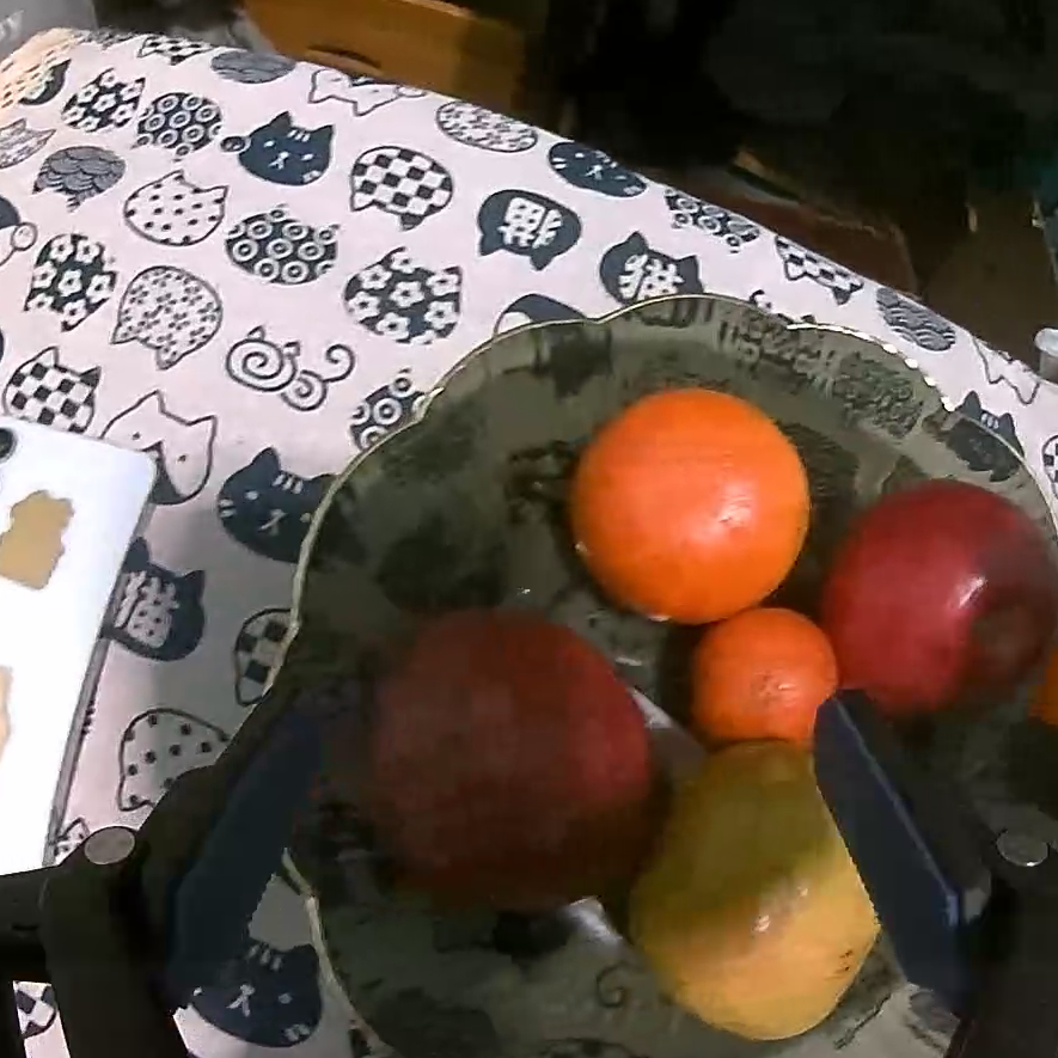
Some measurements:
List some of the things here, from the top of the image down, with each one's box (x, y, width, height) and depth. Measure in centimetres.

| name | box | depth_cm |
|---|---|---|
| red apple | [368, 611, 290, 300] | 14.0 |
| yellow mango | [629, 742, 250, 298] | 13.2 |

